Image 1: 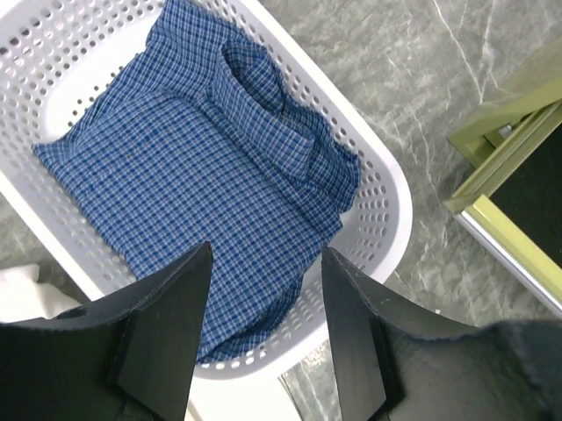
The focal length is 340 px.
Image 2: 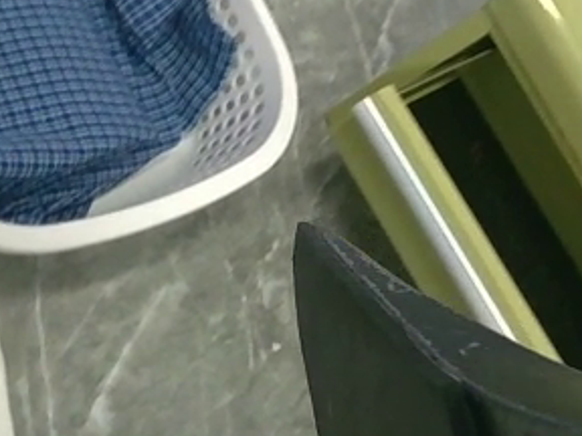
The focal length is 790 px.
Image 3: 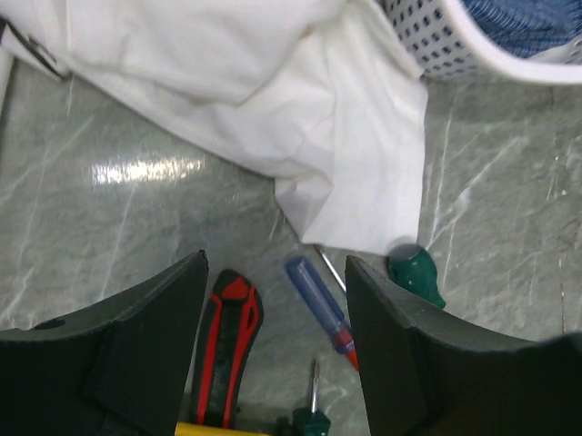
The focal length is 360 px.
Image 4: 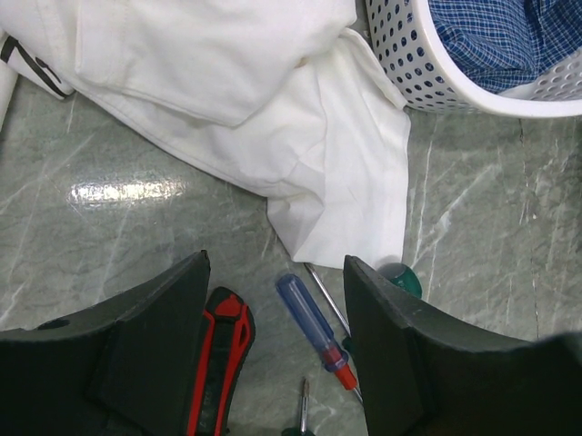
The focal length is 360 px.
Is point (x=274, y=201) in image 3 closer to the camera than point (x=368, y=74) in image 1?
yes

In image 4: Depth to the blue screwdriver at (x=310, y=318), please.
0.265 meters

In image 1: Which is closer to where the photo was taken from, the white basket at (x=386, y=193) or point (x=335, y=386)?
the white basket at (x=386, y=193)

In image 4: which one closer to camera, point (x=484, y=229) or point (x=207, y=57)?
point (x=207, y=57)

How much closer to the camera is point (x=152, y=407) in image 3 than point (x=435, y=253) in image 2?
0.342 meters

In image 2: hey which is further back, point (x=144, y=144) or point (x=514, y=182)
point (x=514, y=182)

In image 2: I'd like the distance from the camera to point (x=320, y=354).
0.134 meters

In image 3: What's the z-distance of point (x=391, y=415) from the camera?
0.084 meters

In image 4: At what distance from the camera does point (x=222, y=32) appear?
0.213 meters

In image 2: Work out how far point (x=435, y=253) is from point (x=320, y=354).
0.310 meters

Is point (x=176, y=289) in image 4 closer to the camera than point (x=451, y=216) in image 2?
yes

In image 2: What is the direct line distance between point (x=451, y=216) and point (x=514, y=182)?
0.140 meters

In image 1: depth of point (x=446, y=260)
0.349 meters

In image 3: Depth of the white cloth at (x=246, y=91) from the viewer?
0.228 meters

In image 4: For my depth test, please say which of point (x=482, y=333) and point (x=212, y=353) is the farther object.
point (x=212, y=353)

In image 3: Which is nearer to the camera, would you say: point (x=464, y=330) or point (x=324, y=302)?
point (x=464, y=330)

